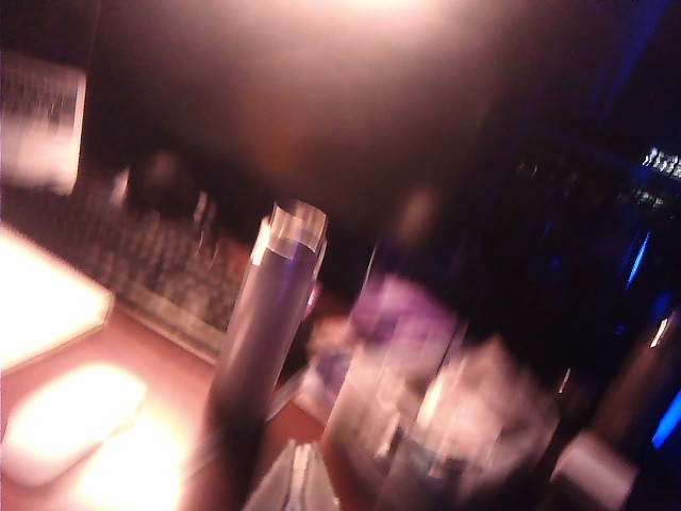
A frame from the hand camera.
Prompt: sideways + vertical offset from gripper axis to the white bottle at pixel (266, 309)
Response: Shift 7.2 centimetres left and 18.6 centimetres down.

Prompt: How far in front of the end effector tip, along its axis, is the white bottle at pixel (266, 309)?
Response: Estimated 31.1 centimetres.

